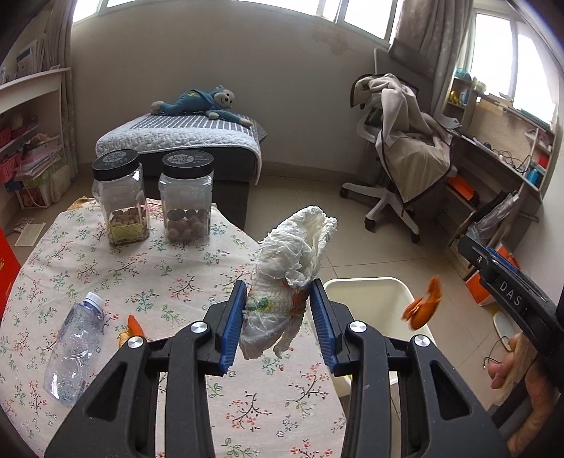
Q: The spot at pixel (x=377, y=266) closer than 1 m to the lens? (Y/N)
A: Y
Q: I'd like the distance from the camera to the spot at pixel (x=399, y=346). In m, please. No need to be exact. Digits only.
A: 0.07
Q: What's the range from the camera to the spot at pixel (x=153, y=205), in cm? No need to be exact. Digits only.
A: 45
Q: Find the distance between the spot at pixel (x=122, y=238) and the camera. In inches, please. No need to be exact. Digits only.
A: 13
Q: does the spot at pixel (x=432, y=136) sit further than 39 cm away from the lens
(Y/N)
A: Y
